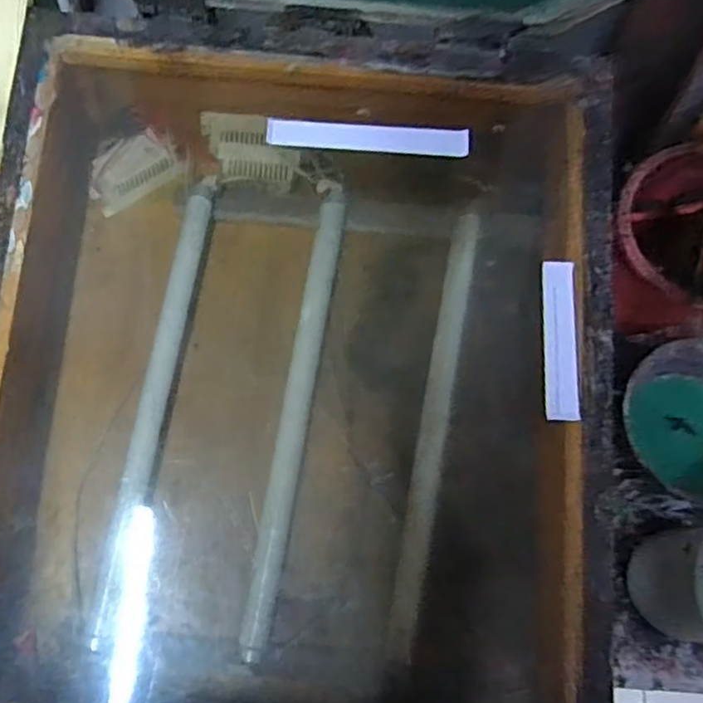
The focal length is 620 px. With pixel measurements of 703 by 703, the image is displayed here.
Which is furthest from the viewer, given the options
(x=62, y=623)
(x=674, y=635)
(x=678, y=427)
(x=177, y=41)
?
(x=678, y=427)

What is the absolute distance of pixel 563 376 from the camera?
524mm

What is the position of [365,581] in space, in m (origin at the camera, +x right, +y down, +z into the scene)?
(0.008, 0.207, 0.544)

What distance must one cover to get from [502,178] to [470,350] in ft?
0.557

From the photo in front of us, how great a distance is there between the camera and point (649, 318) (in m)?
0.611

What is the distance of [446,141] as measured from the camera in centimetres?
57.4

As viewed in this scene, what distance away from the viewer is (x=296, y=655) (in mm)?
518

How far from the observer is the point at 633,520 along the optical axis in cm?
65.1

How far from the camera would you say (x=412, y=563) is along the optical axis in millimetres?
542

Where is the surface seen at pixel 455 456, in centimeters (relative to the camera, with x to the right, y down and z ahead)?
(9.9, 11.6, 67.8)

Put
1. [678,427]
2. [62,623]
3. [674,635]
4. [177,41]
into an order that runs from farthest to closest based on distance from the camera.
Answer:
[678,427] > [674,635] > [177,41] > [62,623]

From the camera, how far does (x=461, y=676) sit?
594 mm

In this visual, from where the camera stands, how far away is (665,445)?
0.689 metres

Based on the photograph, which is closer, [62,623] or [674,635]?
[62,623]

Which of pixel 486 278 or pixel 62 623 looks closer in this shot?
pixel 62 623

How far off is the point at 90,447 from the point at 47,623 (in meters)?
0.165

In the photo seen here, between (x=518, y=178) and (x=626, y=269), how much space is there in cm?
13.8

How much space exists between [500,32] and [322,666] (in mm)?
556

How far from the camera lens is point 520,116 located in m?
0.658

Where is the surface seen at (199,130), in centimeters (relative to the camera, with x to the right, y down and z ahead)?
(-16.4, -22.0, 65.6)

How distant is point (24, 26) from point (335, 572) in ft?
1.795

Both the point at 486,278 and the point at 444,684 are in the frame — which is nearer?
the point at 444,684

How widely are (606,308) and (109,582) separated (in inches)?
18.15
